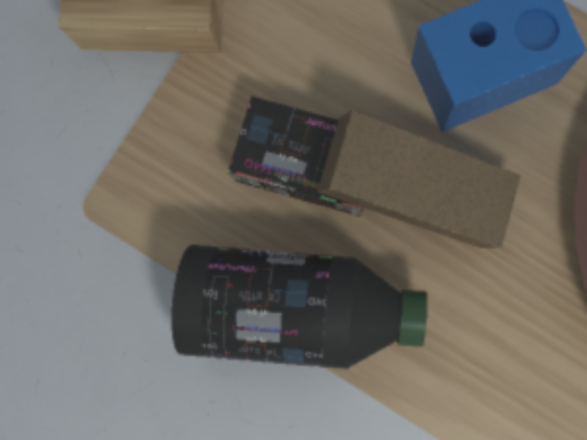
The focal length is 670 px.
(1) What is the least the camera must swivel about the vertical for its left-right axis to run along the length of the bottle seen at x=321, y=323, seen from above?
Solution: 5°
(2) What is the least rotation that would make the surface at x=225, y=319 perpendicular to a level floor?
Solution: 73°
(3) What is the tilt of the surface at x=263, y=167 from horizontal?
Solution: 0°
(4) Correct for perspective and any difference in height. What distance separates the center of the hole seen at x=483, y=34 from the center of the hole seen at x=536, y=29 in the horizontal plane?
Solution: 28 millimeters
